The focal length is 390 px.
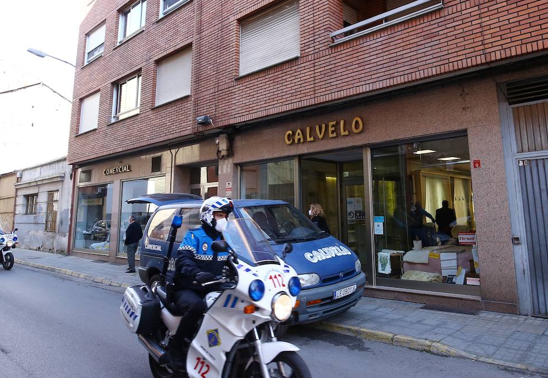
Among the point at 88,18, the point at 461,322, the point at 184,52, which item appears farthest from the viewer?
the point at 88,18

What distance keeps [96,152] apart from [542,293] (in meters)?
15.9

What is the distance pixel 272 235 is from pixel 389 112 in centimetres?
358

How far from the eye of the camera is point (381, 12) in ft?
30.2

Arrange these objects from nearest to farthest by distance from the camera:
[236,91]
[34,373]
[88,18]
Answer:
1. [34,373]
2. [236,91]
3. [88,18]

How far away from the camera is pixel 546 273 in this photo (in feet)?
18.9

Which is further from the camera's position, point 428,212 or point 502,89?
point 428,212

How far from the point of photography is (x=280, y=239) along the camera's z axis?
19.8 feet

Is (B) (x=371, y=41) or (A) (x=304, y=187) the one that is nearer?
(B) (x=371, y=41)

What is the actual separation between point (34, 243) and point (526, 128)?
23.9m

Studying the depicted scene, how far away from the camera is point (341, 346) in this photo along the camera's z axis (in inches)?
204

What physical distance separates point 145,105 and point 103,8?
7.07 metres

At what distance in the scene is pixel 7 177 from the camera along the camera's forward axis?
28.0 m

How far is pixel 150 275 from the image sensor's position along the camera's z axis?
765 centimetres

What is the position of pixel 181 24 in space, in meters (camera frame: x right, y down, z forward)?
(-3.04, -5.47, 12.88)

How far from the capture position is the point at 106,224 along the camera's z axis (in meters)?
16.5

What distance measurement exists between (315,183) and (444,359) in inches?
212

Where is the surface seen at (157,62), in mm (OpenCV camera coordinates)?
(-4107, -4503, 13979)

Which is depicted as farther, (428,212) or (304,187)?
(304,187)

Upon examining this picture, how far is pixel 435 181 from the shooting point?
727cm

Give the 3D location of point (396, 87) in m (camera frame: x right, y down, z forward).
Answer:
(2.32, -1.92, 7.13)

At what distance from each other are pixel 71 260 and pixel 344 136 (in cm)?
1310

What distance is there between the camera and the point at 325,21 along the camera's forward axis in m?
8.37
